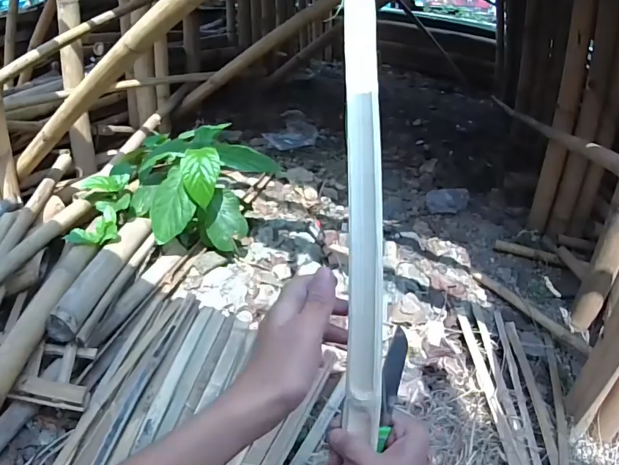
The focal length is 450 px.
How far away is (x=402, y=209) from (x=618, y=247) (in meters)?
0.810

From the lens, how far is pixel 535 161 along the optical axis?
1.797 metres

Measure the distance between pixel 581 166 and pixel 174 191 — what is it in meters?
1.389

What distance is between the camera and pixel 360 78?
40.5 cm

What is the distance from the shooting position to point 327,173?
1878 millimetres

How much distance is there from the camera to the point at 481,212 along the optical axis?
171.5 cm

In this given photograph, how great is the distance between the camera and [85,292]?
0.915 metres

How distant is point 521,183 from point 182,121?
59.81 inches

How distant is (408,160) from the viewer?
6.952 feet

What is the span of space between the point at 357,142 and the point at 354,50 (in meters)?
0.098

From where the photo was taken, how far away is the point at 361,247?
1.244 ft

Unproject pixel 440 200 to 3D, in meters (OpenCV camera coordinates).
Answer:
(0.489, -0.127, 1.649)

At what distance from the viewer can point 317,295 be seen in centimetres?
32.4

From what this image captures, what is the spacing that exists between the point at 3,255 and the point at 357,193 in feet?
3.198

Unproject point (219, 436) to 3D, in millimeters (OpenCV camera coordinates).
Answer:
(-58, 131, 267)

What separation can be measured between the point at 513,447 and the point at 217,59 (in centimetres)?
230.6

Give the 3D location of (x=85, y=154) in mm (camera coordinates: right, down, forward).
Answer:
(-874, -334, 1613)

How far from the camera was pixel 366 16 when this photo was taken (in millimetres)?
416
